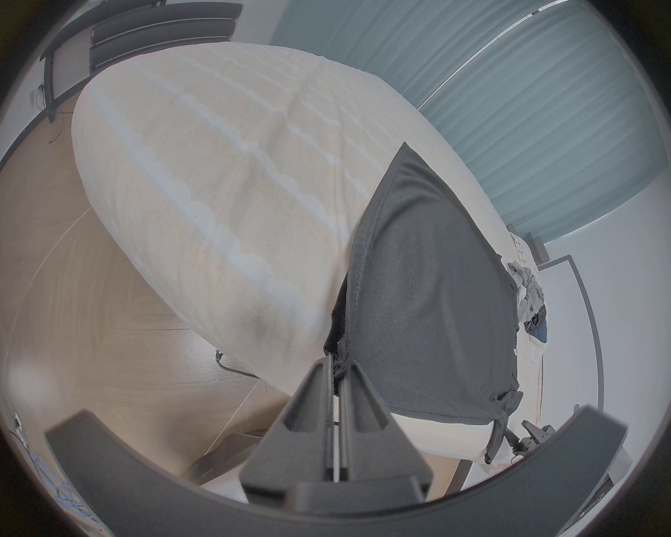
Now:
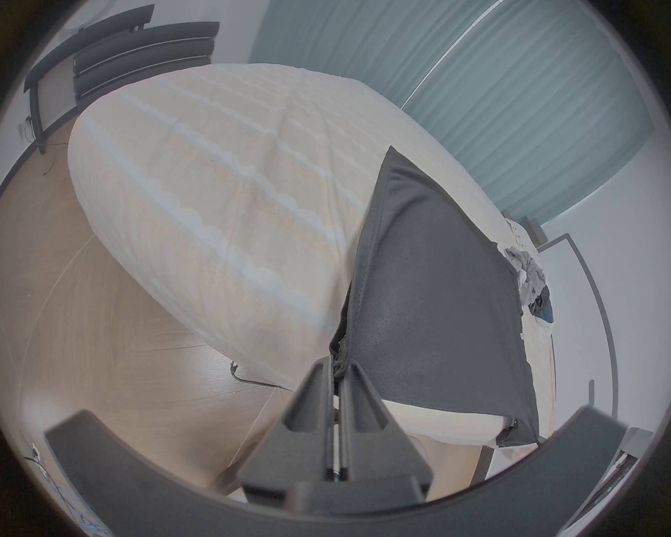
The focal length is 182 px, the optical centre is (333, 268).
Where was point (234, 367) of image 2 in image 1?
[219, 355]
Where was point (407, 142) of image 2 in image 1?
[421, 142]
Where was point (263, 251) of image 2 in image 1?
[254, 235]
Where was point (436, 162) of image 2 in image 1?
[448, 166]
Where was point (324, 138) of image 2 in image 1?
[336, 124]
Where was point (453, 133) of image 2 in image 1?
[467, 140]
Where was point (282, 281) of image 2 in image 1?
[272, 271]
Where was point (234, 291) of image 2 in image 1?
[216, 277]
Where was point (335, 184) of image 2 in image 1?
[343, 172]
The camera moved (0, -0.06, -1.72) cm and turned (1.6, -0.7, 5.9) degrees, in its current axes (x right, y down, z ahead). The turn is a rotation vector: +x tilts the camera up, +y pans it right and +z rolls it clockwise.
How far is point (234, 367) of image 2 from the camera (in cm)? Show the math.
In image 1: (219, 355)
Lens distortion: too large to triangulate
Estimated depth ~ 40.8 cm
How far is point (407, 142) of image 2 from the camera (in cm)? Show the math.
In image 1: (421, 142)
Lens distortion: too large to triangulate
Estimated depth ~ 47.2 cm
